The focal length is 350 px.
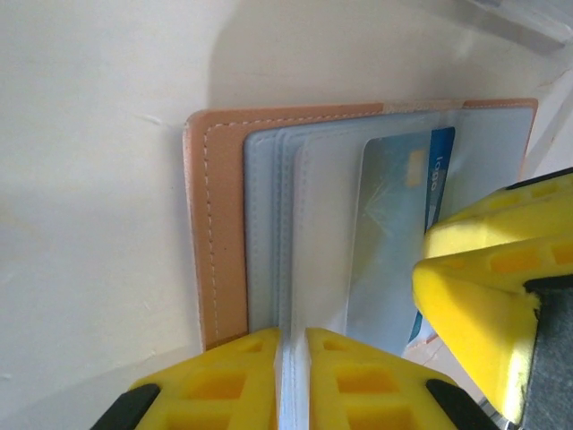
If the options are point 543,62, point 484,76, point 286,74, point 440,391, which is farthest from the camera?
point 543,62

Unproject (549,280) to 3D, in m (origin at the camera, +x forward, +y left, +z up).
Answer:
(0.071, -0.054, -0.014)

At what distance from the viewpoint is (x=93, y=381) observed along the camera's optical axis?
0.247ft

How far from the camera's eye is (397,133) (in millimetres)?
100

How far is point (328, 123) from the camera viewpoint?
87mm

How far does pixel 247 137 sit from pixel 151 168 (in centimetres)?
2.0

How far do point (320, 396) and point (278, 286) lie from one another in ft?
0.105

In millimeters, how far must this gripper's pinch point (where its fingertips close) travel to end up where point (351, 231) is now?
35

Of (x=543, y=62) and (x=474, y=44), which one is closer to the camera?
(x=474, y=44)

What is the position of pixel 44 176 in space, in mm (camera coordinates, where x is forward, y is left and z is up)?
(59, 41, 7)

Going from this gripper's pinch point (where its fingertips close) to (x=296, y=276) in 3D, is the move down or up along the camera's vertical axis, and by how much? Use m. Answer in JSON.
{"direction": "up", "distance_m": 0.019}

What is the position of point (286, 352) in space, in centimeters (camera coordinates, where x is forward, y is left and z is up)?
(9.7, 0.0, -3.8)

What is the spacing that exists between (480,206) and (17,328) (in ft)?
0.436

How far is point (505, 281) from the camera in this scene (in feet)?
0.253

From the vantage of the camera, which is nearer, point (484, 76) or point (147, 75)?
point (147, 75)

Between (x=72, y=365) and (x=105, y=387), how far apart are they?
1.0 cm

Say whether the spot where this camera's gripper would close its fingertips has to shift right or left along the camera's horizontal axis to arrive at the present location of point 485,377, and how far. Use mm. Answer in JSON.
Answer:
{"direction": "right", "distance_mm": 46}

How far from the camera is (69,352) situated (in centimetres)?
7.0

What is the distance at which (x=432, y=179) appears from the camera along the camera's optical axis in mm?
122

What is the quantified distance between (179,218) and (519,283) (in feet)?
0.243

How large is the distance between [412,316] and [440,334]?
1.64 inches

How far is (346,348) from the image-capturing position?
0.078m

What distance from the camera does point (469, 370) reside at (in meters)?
0.088

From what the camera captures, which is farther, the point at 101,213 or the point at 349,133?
the point at 349,133

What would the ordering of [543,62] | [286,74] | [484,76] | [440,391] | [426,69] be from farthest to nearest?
[543,62]
[484,76]
[426,69]
[286,74]
[440,391]

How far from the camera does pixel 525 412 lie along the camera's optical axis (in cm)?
7.6

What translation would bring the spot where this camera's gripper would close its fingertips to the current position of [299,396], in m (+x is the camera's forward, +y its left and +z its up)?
(0.009, -0.002, -0.019)
